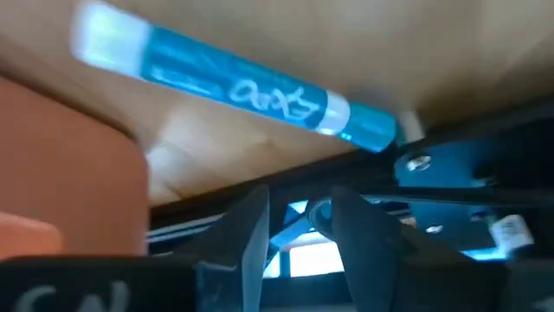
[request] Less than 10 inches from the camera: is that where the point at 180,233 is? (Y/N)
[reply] Y.
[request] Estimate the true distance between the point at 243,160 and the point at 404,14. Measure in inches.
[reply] The distance is about 4.2 inches.
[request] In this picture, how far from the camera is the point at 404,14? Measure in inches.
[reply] 3.6 inches from the camera.
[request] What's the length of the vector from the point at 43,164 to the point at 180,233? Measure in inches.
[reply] Around 4.6 inches, point to point.
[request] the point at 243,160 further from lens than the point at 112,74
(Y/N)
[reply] Y.
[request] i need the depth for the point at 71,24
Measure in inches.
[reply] 3.7 inches.
